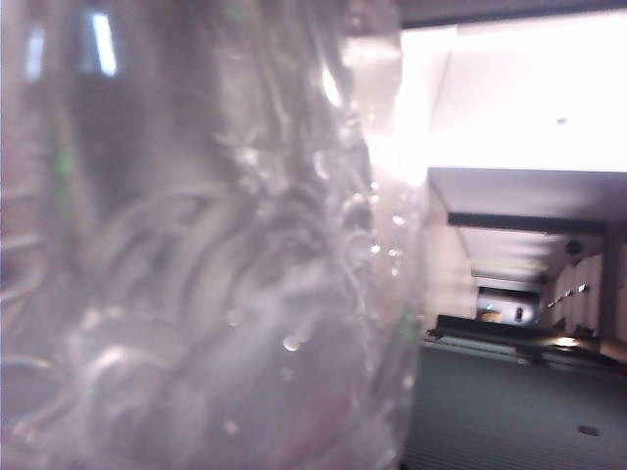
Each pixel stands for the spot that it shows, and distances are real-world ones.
The spot at pixel (547,111) lies at a distance from the spot at pixel (595,86) of about 0.49 m.
From the lens, the spot at pixel (538,151) is about 4.56 m away.
distance from the spot at pixel (596,82) to the spot at pixel (489,178) is roughly 1.36 m
The depth at the spot at pixel (449,126) is 4.90 m.
The segment joining the spot at pixel (449,126) and the spot at pixel (547,383) has a length of 2.74 m.
